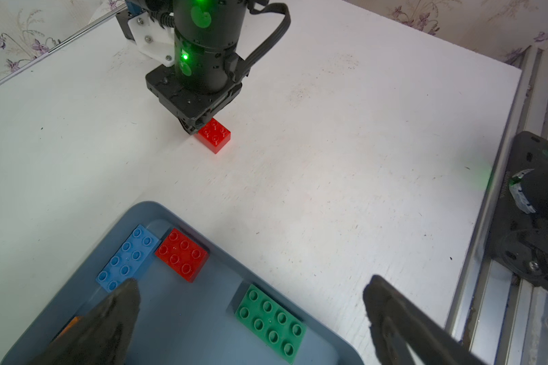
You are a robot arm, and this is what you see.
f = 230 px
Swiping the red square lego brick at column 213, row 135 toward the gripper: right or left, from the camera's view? Right
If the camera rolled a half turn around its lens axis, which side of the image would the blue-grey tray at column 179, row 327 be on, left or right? Right
